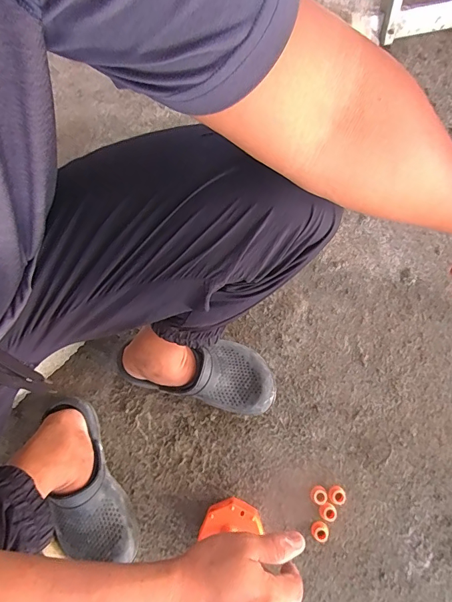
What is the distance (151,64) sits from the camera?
19.2 centimetres

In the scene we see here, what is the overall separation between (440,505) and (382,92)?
0.669m

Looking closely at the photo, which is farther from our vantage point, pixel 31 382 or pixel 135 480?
pixel 135 480

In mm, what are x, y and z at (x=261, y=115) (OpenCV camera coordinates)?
(20, -104, 212)

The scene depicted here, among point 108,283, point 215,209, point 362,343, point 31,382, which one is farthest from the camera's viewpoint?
point 362,343

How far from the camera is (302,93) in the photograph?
213 millimetres

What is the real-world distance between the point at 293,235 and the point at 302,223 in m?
0.013

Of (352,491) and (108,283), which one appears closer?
(108,283)

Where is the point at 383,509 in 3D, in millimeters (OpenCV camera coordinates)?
(263, 347, 640)

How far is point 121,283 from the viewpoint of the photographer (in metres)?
0.373

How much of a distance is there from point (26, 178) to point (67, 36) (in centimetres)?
11.6

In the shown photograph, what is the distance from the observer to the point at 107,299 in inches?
15.31

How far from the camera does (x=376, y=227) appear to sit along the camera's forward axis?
0.800 m

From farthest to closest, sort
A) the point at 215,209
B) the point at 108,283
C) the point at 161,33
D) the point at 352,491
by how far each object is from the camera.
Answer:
the point at 352,491 → the point at 108,283 → the point at 215,209 → the point at 161,33

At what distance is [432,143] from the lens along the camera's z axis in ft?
0.857

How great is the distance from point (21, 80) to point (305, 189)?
0.618ft

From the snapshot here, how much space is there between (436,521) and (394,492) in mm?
75

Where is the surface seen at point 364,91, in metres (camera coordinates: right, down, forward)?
(0.086, -0.130, 0.233)

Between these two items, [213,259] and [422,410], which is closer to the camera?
[213,259]

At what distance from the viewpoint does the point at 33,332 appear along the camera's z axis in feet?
1.357

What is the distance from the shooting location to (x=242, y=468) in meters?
0.676

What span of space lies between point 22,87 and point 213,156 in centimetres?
14.6

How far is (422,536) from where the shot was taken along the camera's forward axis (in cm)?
62.3
